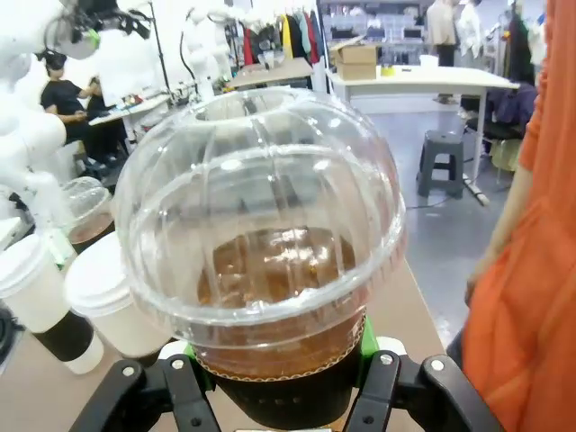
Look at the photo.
Q: Say how much deeper the surface at (x=378, y=125) sits than the surface at (x=373, y=306). Roughly is fine.
A: 3.2 meters.
Q: Say how much deeper the surface at (x=436, y=98) sits than the surface at (x=40, y=364). Roughly is fine.
A: 3.9 meters.
Q: Say how much deeper the surface at (x=434, y=131) sits than the surface at (x=447, y=297). Roughly is fine.
A: 0.7 meters.
Q: Does the gap between the lens and the surface at (x=168, y=37) exceed 1 meter? True or false?
A: True.
